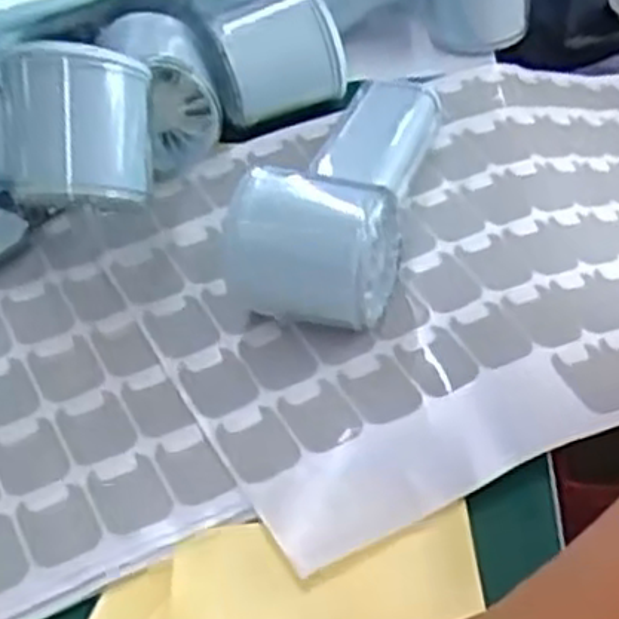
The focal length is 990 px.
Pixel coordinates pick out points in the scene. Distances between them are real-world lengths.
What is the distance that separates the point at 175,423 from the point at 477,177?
0.193m

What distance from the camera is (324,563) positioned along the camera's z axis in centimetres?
33.9

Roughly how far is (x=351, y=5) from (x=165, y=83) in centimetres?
14.5

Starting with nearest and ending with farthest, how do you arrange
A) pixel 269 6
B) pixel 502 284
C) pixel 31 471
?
1. pixel 31 471
2. pixel 502 284
3. pixel 269 6

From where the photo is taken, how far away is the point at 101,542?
1.151 feet

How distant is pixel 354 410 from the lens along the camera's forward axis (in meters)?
0.383

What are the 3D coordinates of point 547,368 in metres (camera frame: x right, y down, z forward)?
(0.095, 0.023, 0.391)

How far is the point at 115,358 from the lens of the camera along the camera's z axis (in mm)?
418

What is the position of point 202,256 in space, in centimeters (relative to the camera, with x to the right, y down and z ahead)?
(-4.6, -2.2, 45.9)

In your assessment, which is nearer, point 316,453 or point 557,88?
point 316,453

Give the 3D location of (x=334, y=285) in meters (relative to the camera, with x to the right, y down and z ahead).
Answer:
(0.010, -0.009, 0.391)

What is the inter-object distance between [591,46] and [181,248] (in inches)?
20.22

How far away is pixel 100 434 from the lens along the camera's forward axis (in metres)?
0.390

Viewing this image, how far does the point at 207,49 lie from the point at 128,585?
28.3 centimetres

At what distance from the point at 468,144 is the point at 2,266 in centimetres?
22.4

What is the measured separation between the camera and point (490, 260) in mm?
435

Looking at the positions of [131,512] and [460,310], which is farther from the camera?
[460,310]

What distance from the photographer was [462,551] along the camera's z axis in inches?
13.35

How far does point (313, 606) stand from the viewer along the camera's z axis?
0.332 m

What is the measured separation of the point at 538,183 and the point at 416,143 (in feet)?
0.217

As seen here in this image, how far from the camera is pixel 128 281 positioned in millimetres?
450

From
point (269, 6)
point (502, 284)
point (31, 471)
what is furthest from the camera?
point (269, 6)
